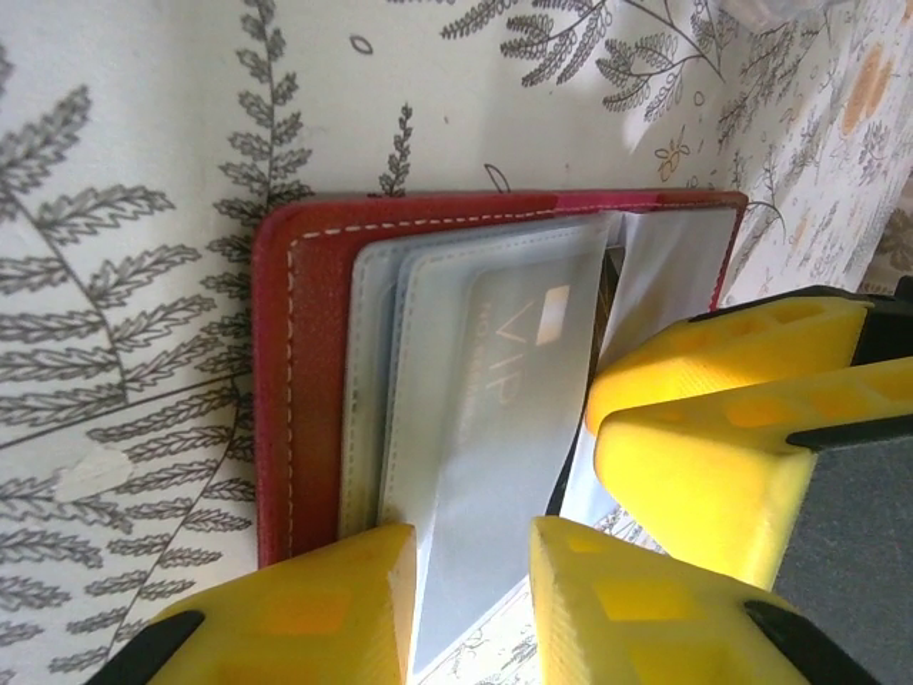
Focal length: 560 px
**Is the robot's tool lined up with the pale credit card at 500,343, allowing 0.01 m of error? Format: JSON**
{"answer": false}

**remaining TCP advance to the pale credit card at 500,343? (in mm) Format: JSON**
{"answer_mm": 19}

